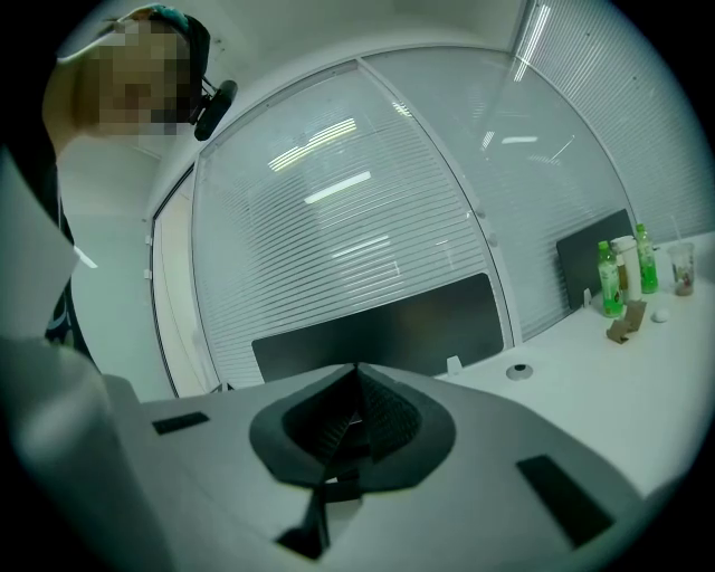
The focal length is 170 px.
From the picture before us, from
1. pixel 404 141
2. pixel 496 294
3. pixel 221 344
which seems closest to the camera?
pixel 496 294

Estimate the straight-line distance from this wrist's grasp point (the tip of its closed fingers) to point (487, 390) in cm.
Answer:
39.9

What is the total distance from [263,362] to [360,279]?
0.46m

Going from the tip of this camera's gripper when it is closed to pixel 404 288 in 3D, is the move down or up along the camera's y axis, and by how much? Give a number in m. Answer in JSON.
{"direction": "up", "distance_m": 0.035}

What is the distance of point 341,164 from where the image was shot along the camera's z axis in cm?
53.6

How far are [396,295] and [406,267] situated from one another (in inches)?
3.39

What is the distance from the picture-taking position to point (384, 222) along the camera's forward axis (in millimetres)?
494

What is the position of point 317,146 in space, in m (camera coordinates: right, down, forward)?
(-0.161, -0.549, 0.564)

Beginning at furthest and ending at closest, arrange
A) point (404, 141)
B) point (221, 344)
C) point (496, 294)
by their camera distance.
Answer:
point (221, 344) → point (404, 141) → point (496, 294)

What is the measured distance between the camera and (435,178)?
46.1 centimetres

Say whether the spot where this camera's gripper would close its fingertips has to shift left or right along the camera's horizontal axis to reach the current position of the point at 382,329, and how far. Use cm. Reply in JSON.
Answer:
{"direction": "right", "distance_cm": 7.5}

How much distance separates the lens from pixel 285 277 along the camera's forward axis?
560 mm

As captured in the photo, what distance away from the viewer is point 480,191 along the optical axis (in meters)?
0.42

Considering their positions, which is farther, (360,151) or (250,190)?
(250,190)

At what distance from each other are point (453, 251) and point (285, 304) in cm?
56.2

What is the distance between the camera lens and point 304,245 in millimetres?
550

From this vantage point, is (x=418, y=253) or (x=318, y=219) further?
(x=318, y=219)

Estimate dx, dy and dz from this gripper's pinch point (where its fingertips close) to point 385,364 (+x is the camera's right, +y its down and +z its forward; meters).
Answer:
(0.087, 0.179, 0.338)

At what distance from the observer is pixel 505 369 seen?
0.32 meters

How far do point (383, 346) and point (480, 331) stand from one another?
27.5 centimetres

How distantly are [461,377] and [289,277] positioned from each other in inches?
23.95

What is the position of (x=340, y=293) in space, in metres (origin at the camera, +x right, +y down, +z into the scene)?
(-0.054, 0.033, 0.517)

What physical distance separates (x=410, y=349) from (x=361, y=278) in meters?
0.25

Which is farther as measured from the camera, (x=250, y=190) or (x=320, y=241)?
(x=250, y=190)

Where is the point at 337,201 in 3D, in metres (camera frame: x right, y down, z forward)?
(-0.066, -0.272, 0.532)

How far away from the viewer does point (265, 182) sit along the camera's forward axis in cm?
61.0

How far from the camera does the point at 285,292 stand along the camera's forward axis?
55.7 centimetres
